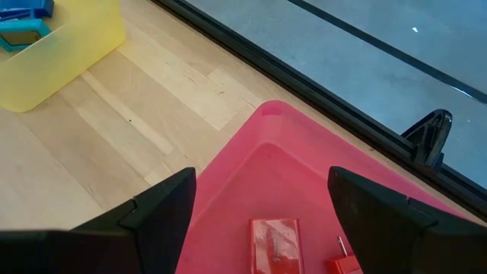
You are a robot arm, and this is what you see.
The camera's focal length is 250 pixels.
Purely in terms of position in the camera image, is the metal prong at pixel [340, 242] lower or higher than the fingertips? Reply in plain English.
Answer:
In the camera image, the metal prong at pixel [340, 242] appears lower than the fingertips.
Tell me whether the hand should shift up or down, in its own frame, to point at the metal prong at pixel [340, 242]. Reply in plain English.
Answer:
In the gripper's frame, pointing straight at the metal prong at pixel [340, 242] requires the gripper to move down.
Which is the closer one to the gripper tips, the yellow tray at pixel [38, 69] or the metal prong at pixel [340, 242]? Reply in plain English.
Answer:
The hand is nearer to either the yellow tray at pixel [38, 69] or the metal prong at pixel [340, 242], and that one is the metal prong.
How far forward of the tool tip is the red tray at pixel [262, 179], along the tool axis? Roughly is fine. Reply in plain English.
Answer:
Looking down the gripper's axis, the fingertips are behind the red tray at pixel [262, 179] by 14 cm.
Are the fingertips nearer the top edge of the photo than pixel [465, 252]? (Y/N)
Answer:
Y.
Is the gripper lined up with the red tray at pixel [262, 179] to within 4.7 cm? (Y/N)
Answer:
N
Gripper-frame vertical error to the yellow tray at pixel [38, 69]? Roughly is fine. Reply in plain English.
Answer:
The gripper's vertical error to the yellow tray at pixel [38, 69], expressed in its own frame, is 3 cm up.
